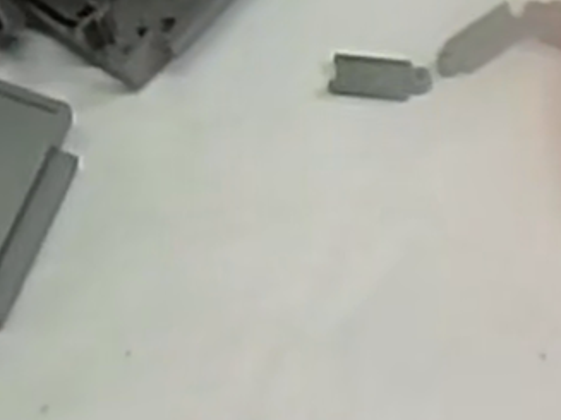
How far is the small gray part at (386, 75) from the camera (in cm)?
46.3
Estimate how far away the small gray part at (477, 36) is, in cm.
46.3
